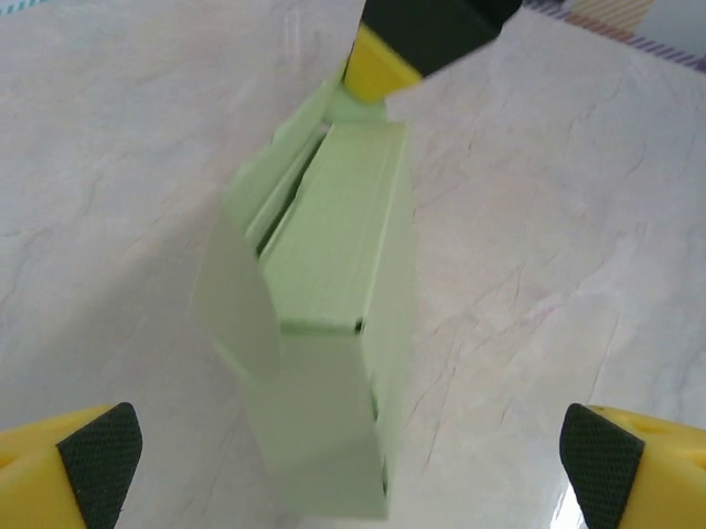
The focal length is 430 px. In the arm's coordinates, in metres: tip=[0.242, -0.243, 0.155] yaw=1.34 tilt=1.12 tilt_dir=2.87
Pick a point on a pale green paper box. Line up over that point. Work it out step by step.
Pale green paper box: at (305, 291)
Where the gripper would land: (333, 493)
Gap right in the image ≈ -0.012 m
Gap up in the image ≈ 0.039 m
Image right, in the arm's axes = (cos(yaw), sin(yaw)) = (cos(1.34), sin(1.34)) = (0.229, 0.973)
Image up, in the arm's axes = (-sin(yaw), cos(yaw)) = (-0.973, 0.229)
Move = gap right * image right + gap up * image up = -0.012 * (0.229, 0.973) + 0.039 * (-0.973, 0.229) = (-0.041, -0.003) m
New position = tip + move = (0.242, -0.243) + (-0.041, -0.003) = (0.201, -0.246) m
Length of the move = sqrt((-0.041)^2 + (-0.003)^2) = 0.041 m
Lined up to begin with (within 0.02 m)? 0.041 >= 0.02, so no
